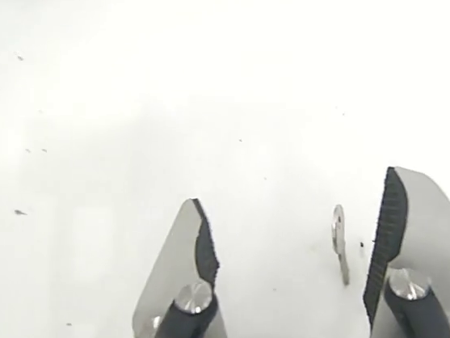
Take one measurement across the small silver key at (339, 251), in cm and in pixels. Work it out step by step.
True span ≈ 3.1 cm
Edges: (336, 205), (342, 282)
Apparent span = √((342 - 336)² + (282 - 205)²) = 77 px
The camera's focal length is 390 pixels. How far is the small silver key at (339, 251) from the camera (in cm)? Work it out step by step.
Depth = focal length × true span / apparent span = 390 × 3.1 / 77 = 15.7 cm
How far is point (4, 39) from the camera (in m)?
0.191
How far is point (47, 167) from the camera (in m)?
0.166
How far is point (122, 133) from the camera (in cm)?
17.3
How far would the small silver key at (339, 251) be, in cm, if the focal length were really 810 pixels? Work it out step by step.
Depth = focal length × true span / apparent span = 810 × 3.1 / 77 = 32.6 cm
